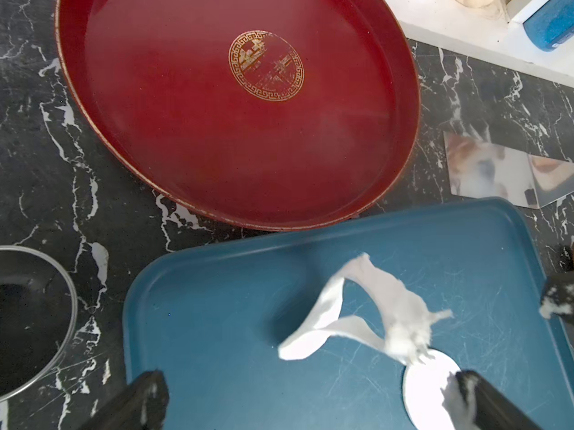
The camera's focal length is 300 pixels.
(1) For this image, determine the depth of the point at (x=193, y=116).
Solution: From the viewpoint of this photo, the point at (x=193, y=116) is 25.1 cm away.
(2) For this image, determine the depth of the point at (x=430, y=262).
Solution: From the viewpoint of this photo, the point at (x=430, y=262) is 27.4 cm away.
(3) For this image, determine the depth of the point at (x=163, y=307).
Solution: From the viewpoint of this photo, the point at (x=163, y=307) is 20.9 cm away.
